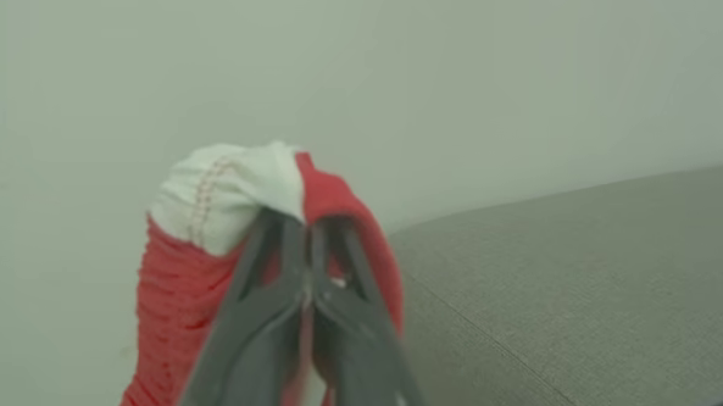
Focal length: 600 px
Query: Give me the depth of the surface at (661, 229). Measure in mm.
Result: 790 mm
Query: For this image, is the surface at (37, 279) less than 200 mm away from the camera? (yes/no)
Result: no
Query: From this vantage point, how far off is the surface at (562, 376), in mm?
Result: 530 mm
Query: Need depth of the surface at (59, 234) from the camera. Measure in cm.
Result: 55.0 cm
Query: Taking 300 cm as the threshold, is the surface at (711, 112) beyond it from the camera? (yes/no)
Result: no
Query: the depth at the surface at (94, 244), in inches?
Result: 22.7 in
